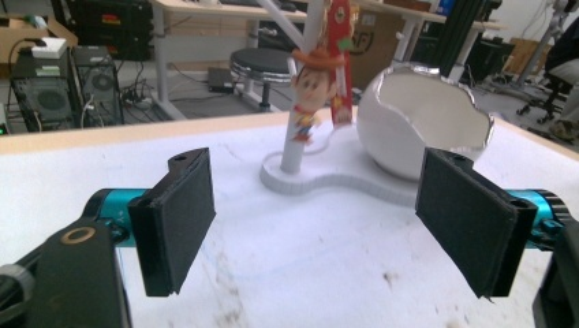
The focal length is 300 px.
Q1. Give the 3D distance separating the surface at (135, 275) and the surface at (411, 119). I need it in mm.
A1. 333 mm.

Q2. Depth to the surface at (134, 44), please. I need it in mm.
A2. 2262 mm.

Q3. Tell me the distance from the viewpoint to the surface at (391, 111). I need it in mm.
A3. 277 mm.

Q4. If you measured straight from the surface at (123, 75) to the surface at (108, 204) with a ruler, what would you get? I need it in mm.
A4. 2331 mm.

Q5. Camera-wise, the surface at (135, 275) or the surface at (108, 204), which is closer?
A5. The surface at (108, 204).

